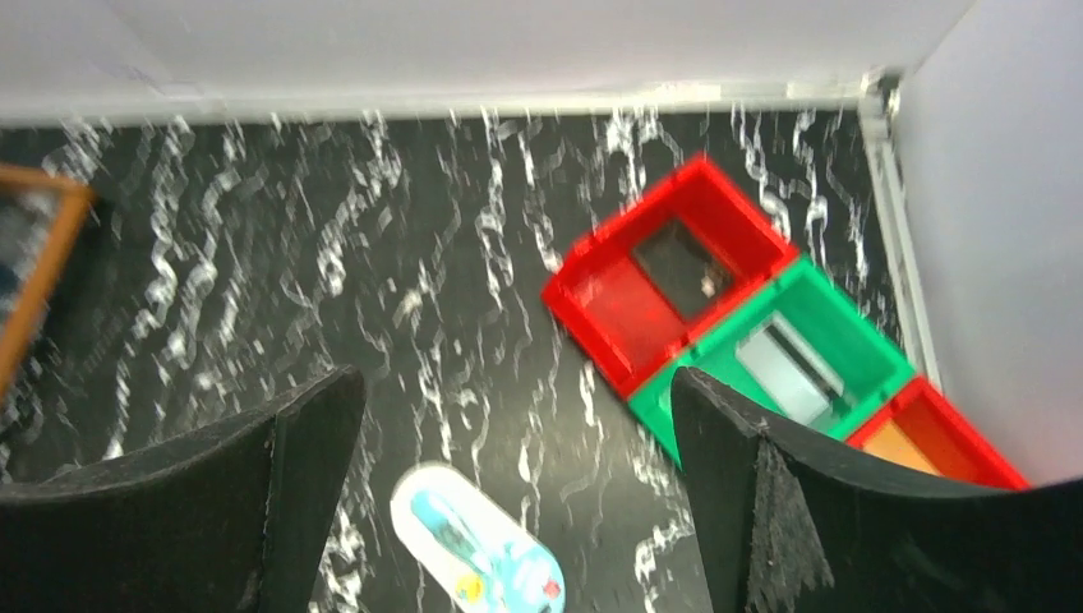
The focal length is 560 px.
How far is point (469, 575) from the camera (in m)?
0.45
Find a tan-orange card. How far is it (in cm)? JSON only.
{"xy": [908, 448], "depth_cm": 46.5}
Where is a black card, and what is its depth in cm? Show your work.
Pixel: (685, 264)
Endpoints: (658, 290), (703, 248)
Apparent span = √((703 - 658)² + (290 - 248)²) = 62 px
Actual span ≈ 6.1 cm
Distance = focal length · actual span / apparent span = 560 · 6.1 / 62 = 55.1 cm
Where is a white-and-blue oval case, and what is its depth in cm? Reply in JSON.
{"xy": [473, 551], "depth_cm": 45.8}
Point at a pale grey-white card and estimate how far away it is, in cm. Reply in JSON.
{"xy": [793, 370], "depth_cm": 49.1}
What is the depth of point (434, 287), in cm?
53.2
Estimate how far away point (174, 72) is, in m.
0.57
